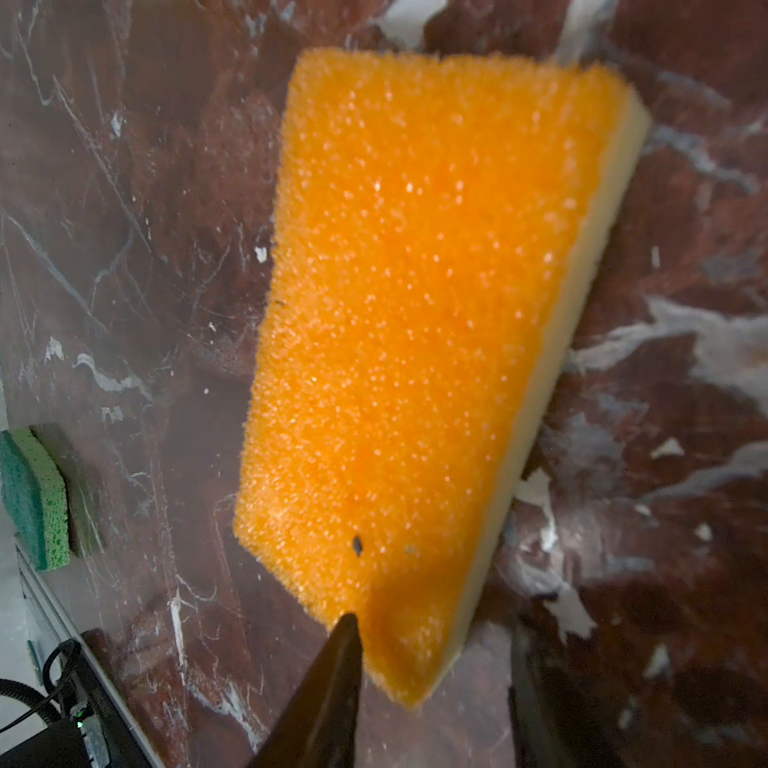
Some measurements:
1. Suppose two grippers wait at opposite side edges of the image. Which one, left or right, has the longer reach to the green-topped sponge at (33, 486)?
right
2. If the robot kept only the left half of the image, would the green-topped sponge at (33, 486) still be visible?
yes
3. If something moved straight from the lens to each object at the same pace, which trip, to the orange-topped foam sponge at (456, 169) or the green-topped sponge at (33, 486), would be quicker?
the orange-topped foam sponge
